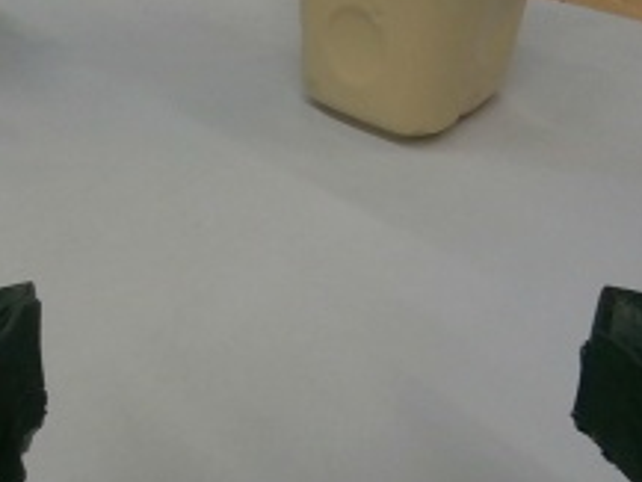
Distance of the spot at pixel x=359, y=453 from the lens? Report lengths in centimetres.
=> 18 centimetres
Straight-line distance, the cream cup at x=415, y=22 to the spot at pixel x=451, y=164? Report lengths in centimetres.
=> 6 centimetres
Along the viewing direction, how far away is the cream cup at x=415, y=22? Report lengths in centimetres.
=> 26 centimetres
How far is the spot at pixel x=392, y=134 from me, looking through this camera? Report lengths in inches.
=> 12 inches
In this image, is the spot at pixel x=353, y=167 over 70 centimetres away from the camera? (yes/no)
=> no
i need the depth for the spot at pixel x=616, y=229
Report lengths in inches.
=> 10 inches
